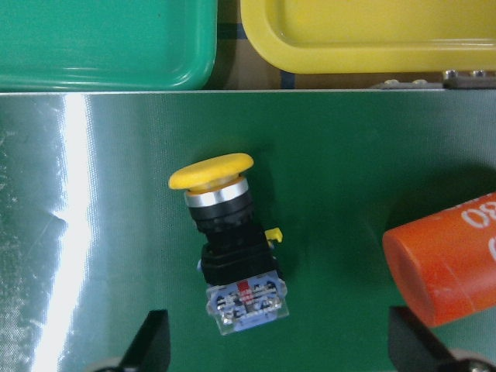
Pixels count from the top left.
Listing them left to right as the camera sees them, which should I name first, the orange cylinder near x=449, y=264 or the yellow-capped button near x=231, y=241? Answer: the yellow-capped button
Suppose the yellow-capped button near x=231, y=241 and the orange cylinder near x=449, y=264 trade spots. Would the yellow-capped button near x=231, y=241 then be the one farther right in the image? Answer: yes
